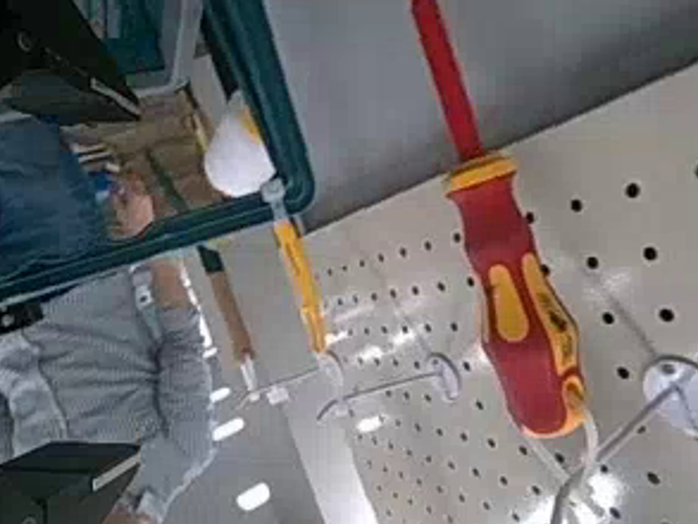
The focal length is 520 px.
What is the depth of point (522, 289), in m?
0.17
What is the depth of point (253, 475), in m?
3.28
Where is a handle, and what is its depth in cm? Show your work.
Location: (530, 327)
Endpoints: (465, 167), (567, 432)
Span in the image = √((567 - 465)² + (432 - 167)²) = 284 px
True span ≈ 9.5 cm
Depth = focal length · true span / span in the image = 520 · 9.5 / 284 = 17.4 cm
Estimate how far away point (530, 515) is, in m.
0.35
